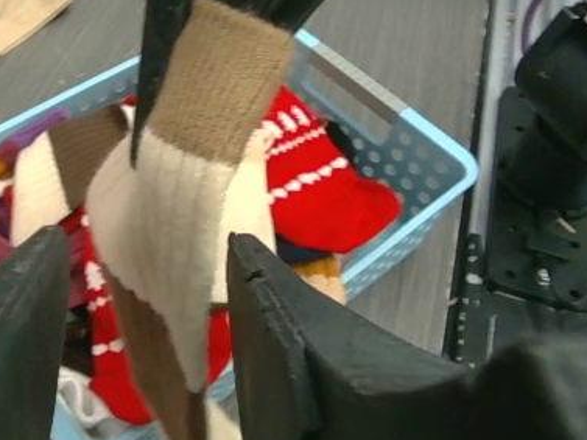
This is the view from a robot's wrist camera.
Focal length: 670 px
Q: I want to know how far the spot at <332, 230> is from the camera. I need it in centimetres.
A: Its depth is about 37.5 centimetres.
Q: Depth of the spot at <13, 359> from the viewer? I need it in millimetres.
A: That's 83 millimetres.
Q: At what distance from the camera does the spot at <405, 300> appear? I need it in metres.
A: Depth: 0.473 metres.
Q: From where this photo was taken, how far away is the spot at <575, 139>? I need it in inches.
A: Maybe 17.5 inches.
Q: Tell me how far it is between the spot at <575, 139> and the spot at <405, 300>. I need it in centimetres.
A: Just about 14.4 centimetres.
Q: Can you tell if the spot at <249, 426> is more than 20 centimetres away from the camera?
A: No
